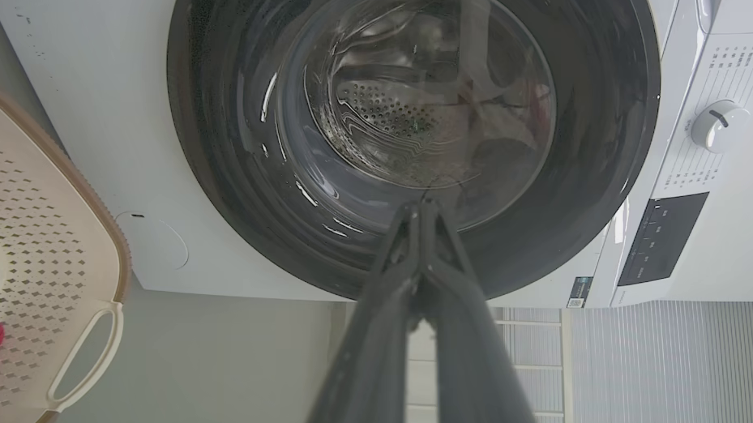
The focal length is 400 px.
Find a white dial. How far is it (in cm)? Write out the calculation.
Position in the image: (720, 124)
Endpoints: (705, 148), (734, 103)
Apparent size = √((734 − 705)² + (148 − 103)²) = 54 px
Real size ≈ 5.7 cm
Distance = focal length × real size ÷ apparent size = 400 × 5.7 ÷ 54 = 42.2 cm
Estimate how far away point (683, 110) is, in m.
0.438
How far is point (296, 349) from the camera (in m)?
1.369
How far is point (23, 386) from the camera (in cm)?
37.0
